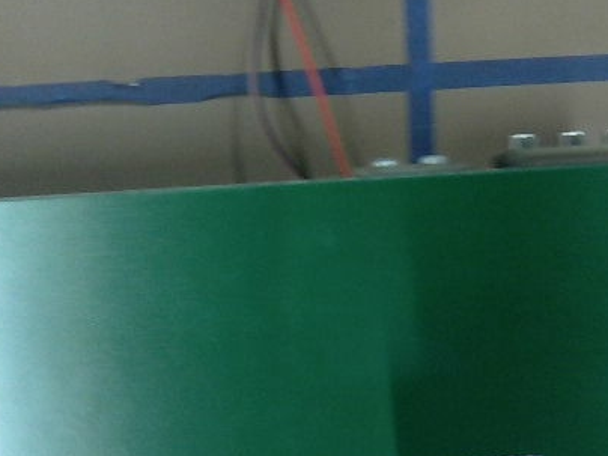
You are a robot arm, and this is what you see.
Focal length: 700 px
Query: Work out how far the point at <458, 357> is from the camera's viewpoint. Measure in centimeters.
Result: 20.2cm.
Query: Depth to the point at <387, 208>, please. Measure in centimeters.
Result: 20.1cm, roughly.
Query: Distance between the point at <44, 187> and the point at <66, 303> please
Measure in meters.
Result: roughly 0.084m
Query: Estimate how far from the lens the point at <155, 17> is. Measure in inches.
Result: Close to 10.8in.
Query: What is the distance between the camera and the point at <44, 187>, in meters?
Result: It's about 0.280m away.
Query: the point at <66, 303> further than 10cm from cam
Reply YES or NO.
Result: YES
